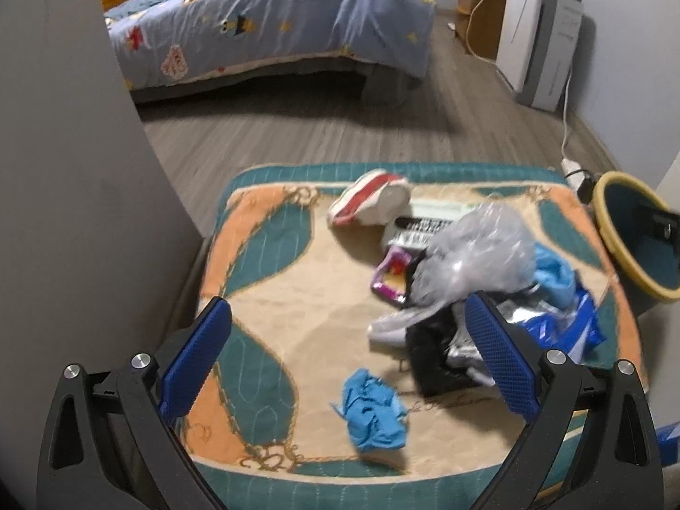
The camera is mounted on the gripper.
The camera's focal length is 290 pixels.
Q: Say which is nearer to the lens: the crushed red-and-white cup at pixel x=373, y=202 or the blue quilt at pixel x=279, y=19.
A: Should be the crushed red-and-white cup.
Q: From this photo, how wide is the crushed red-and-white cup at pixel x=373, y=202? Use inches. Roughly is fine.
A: The crushed red-and-white cup at pixel x=373, y=202: about 3 inches.
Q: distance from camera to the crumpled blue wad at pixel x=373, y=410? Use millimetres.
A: About 181 millimetres.
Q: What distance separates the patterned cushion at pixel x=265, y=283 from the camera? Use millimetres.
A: The patterned cushion at pixel x=265, y=283 sits about 289 millimetres away.
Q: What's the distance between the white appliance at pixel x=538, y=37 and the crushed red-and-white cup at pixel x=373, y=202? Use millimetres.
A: ~1159 millimetres
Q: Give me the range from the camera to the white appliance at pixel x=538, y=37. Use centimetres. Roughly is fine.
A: 82 centimetres or so.
